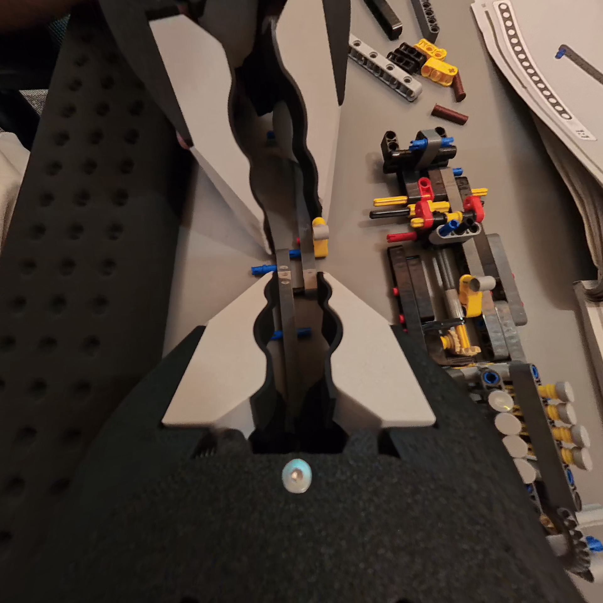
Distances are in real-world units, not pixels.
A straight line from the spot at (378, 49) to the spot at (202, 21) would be 144 mm long.
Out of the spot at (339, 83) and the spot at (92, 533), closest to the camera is the spot at (92, 533).
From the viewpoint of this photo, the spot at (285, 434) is 136 mm away.
